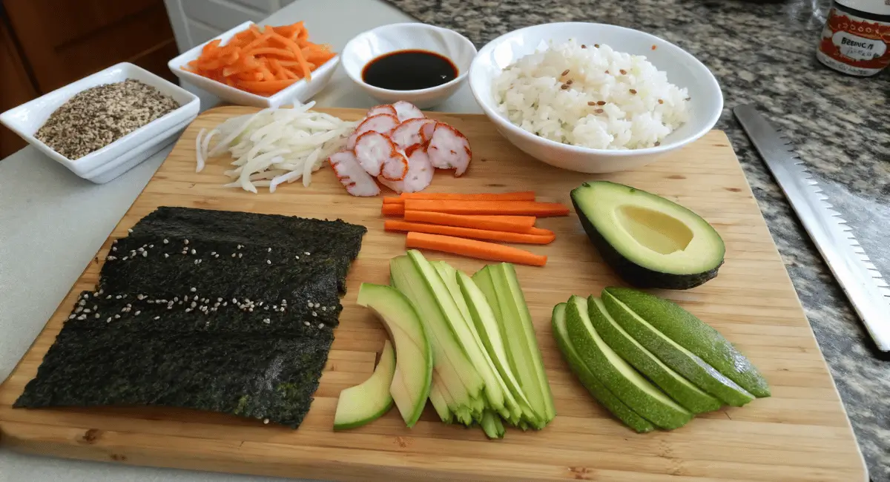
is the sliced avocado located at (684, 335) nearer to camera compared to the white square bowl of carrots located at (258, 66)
yep
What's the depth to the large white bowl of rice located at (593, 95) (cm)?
45.4 cm
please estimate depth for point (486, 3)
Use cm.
71.3 cm
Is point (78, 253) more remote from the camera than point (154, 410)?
yep
